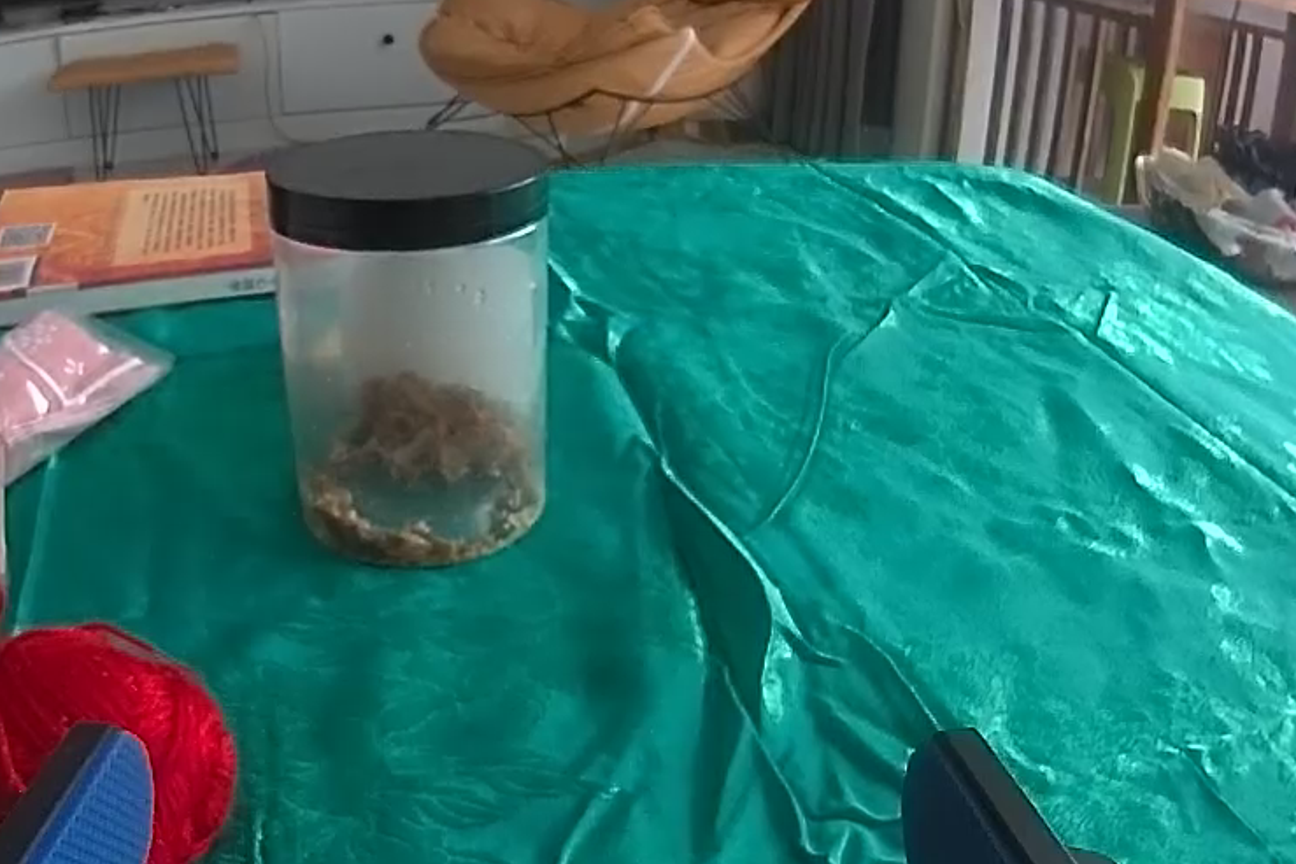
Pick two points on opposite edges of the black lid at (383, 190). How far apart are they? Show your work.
True span ≈ 7.7 cm
Edges: (269, 190), (546, 190)
Span in the image = 546 - 269 = 277 px
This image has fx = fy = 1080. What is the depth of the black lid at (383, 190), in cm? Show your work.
Depth = focal length * true span / span in the image = 1080 * 7.7 / 277 = 30.0 cm
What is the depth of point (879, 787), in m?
0.249
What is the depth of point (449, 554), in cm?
33.3
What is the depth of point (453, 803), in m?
0.249
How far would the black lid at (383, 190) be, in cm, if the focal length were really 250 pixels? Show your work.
Depth = focal length * true span / span in the image = 250 * 7.7 / 277 = 6.9 cm
